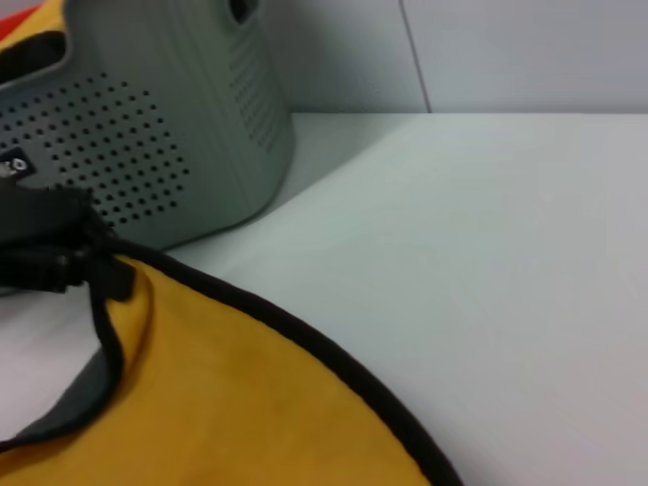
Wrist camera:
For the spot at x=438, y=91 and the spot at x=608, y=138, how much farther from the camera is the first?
by 12.6 cm

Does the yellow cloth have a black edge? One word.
Yes

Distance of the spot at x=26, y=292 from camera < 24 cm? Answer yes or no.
No

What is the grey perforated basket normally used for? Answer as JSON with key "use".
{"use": "storing and carrying items"}

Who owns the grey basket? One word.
Unknown

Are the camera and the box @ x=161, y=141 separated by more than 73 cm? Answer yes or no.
No

